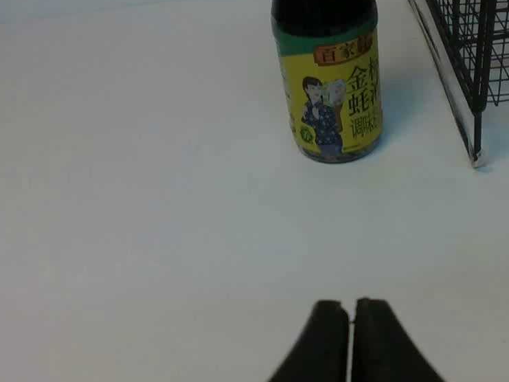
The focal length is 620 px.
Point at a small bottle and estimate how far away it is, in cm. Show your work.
Pixel: (324, 10)
Edge pixels: (279, 51), (377, 46)
Apparent span = √((377 - 279)² + (51 - 46)²) = 98 px
Actual span ≈ 5.4 cm
Distance = focal length · actual span / apparent span = 620 · 5.4 / 98 = 34.2 cm
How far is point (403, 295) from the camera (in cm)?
29.8
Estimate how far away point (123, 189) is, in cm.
36.8
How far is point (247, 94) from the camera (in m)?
0.436
